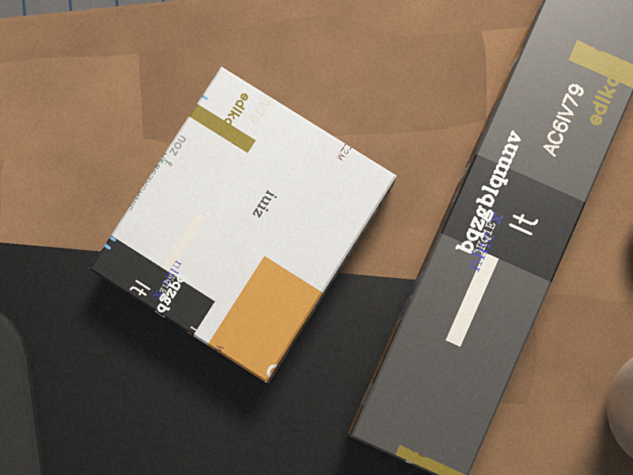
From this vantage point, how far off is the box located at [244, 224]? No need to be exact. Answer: 456 millimeters
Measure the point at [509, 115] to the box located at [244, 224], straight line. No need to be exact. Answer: 101 millimeters
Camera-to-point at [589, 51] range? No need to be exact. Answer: 451 millimeters
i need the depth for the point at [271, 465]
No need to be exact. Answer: 474 millimeters
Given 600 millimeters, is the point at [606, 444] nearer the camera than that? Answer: yes
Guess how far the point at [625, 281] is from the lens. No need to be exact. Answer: 483 millimeters
